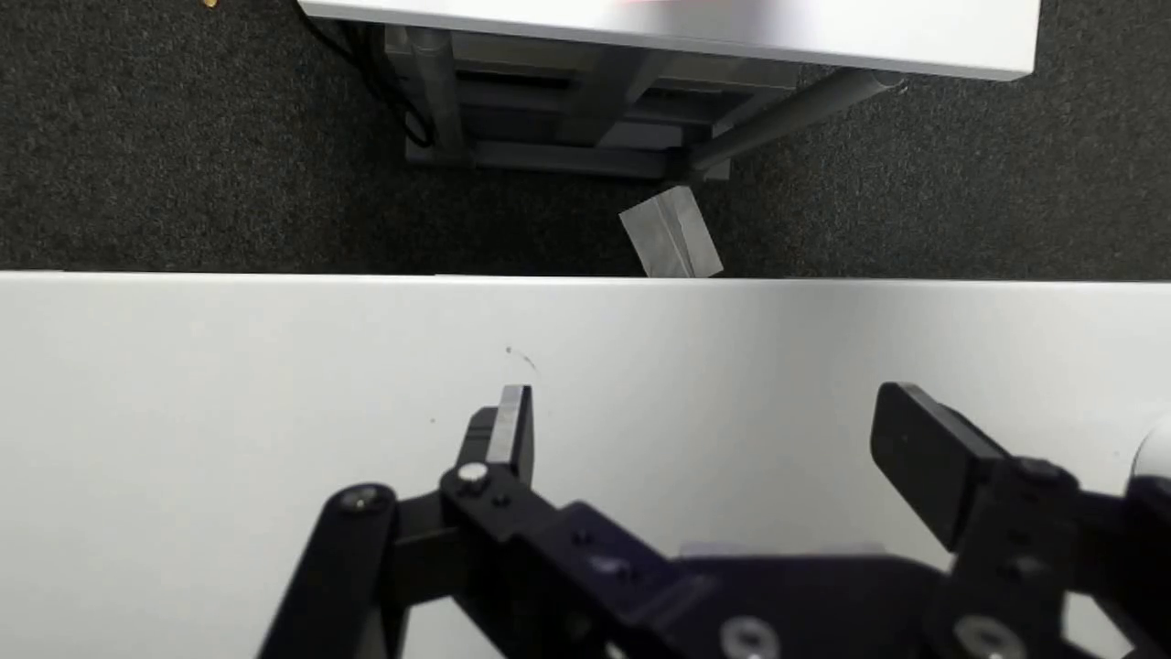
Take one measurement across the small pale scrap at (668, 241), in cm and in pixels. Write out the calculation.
Physical size ≈ 14.6 cm
Endpoints: (638, 254), (706, 226)
Size in the image = √((706 − 638)² + (254 − 226)²) = 74 px
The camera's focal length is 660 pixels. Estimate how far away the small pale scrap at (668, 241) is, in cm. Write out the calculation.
Distance from the camera = focal length × physical size / size in the image = 660 × 14.6 / 74 = 130.2 cm
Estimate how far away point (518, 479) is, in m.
0.119
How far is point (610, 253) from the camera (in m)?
1.292
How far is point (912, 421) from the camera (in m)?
0.145
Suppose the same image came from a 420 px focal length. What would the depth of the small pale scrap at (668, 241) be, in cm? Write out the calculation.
Distance from the camera = focal length × physical size / size in the image = 420 × 14.6 / 74 = 82.9 cm
